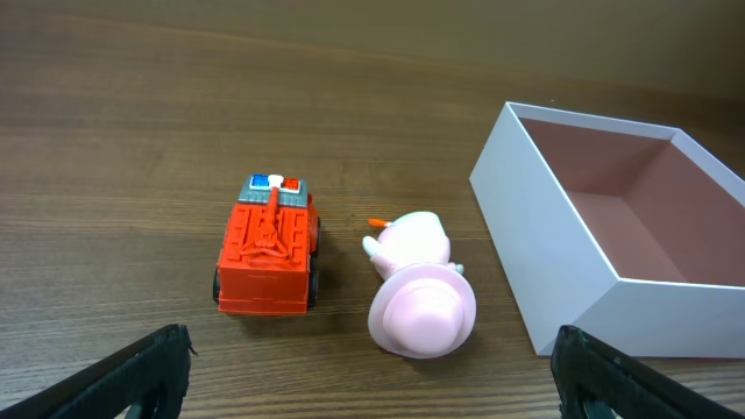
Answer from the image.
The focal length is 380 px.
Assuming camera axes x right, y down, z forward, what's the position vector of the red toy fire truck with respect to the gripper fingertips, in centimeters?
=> (-5.8, 0.7, 10.8)
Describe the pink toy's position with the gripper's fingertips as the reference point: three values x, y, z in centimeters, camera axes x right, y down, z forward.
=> (2.9, 2.3, 11.9)
